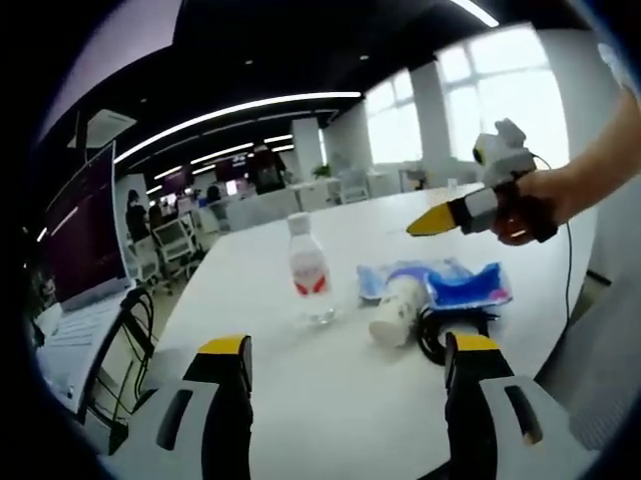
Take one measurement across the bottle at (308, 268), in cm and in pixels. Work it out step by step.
Physical size ≈ 5.1 cm
Opposite edges: (291, 272), (326, 265)
Apparent size = √((326 − 291)² + (272 − 265)²) = 36 px
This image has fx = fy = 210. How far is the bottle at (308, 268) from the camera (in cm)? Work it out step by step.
Distance from the camera = focal length × physical size ÷ apparent size = 210 × 5.1 ÷ 36 = 29.8 cm
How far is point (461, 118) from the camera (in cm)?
212.3
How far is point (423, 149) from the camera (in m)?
3.008
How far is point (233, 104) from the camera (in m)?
3.115
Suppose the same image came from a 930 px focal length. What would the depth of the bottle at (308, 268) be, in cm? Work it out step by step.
Distance from the camera = focal length × physical size ÷ apparent size = 930 × 5.1 ÷ 36 = 131.8 cm
